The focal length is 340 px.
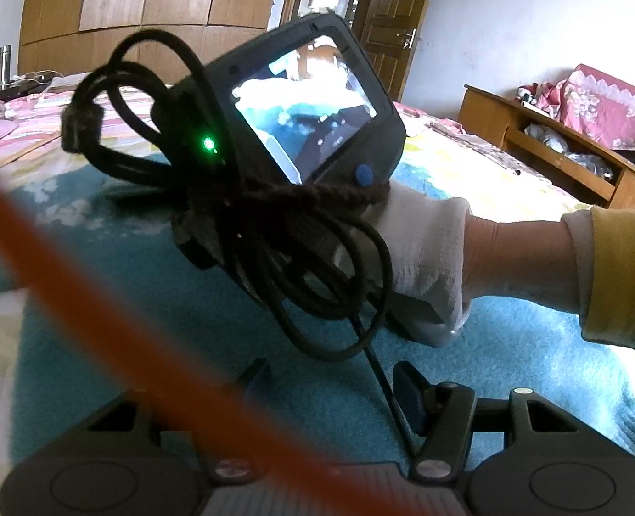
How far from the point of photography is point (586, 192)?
1.136m

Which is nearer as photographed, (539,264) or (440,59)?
(539,264)

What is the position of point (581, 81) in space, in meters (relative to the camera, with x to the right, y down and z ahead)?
(1.404, -1.012, 1.256)

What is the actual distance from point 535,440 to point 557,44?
237.8cm

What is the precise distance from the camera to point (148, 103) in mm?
725

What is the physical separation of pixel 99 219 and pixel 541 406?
0.292 m

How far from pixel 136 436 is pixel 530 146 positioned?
5.746 ft

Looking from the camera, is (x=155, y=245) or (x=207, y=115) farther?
(x=155, y=245)

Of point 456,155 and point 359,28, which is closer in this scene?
point 456,155

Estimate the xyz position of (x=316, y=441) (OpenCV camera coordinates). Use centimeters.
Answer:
(-0.1, 8.0, 13.5)

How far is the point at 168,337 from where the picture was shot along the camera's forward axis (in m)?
0.164

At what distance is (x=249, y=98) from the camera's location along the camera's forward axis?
118 mm

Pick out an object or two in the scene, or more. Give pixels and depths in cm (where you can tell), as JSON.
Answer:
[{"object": "low wooden cabinet", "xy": [559, 153], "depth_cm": 119.0}, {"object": "white glove", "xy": [421, 254], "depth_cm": 14.8}, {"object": "blurred orange cord", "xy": [99, 318]}]

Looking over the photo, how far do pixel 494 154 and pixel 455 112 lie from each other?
1.334m

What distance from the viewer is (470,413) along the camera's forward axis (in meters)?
0.077

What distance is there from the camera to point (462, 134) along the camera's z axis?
3.799 feet

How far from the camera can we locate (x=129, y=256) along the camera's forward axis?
0.209m

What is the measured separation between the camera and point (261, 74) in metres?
0.120
